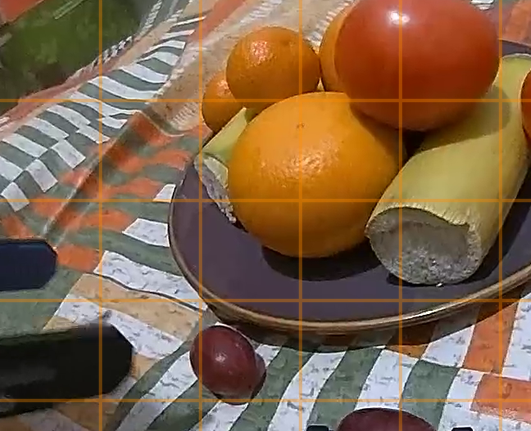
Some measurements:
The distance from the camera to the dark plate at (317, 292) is 17cm.
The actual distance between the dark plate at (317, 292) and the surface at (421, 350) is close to 4cm.
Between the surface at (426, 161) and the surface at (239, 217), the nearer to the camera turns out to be the surface at (426, 161).
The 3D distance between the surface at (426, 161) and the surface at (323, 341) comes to 6cm.
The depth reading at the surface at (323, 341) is 15cm.
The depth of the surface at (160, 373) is 17cm.
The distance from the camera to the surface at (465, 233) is 13cm.
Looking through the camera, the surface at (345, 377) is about 14cm away.
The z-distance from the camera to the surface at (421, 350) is 13cm.
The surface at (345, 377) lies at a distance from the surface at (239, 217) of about 7cm.
